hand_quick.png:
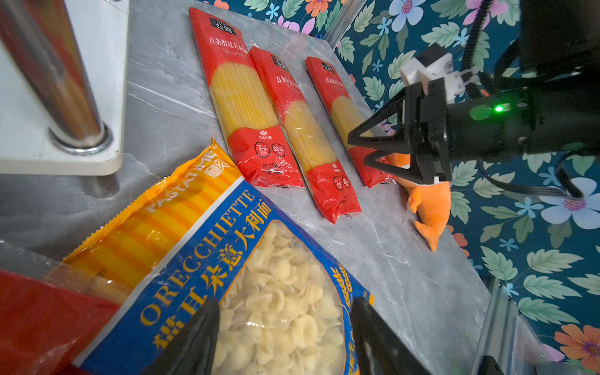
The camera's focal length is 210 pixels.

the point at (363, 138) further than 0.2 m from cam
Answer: Yes.
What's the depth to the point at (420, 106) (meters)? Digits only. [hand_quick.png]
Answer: 0.203
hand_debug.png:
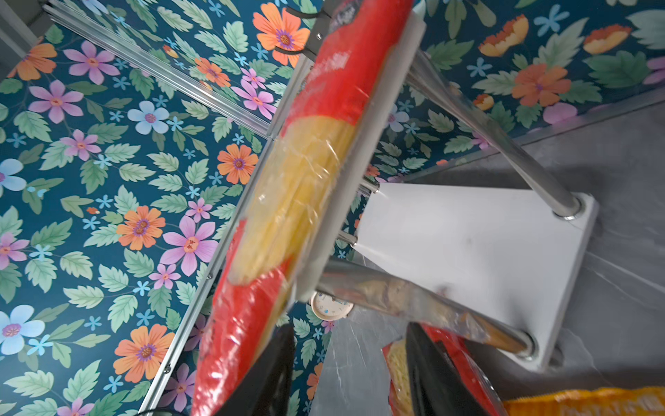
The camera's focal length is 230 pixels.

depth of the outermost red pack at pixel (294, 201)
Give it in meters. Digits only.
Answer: 0.131
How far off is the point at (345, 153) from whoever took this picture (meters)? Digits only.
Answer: 0.134
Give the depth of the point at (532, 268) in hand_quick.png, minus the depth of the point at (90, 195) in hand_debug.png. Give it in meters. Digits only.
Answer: -0.122
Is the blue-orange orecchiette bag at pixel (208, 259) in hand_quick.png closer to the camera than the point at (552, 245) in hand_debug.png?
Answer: Yes.
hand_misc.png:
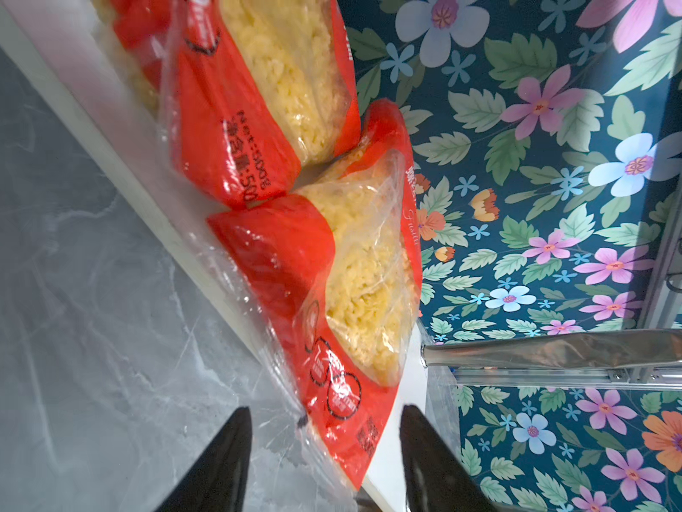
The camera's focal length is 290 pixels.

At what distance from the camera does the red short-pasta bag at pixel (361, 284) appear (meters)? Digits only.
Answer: 0.173
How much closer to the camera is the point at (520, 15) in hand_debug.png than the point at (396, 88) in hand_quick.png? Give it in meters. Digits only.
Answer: 0.254
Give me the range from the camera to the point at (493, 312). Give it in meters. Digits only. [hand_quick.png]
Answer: 0.411
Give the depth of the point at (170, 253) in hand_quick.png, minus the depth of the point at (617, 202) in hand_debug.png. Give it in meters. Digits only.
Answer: -0.145
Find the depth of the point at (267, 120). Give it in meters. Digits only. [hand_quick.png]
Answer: 0.288
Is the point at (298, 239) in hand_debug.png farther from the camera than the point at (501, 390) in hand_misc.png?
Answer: No.
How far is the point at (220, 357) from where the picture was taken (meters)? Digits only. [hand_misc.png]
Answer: 0.199
